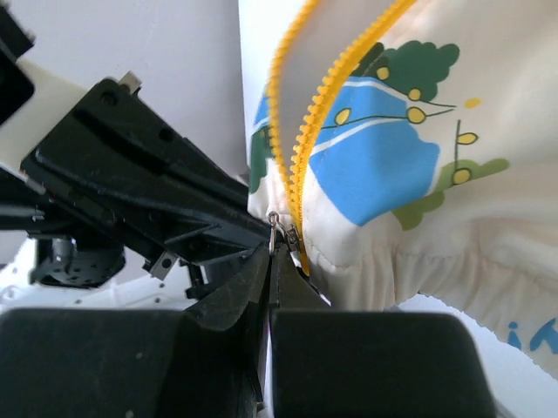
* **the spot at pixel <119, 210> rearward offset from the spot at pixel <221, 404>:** 13 centimeters.
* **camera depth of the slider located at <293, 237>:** 14 centimeters.
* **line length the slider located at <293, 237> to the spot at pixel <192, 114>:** 59 centimeters.
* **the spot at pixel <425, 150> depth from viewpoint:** 11 centimeters.
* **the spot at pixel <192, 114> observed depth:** 67 centimeters.
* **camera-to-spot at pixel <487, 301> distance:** 13 centimeters.
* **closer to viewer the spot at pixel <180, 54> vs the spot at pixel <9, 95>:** The spot at pixel <9, 95>.
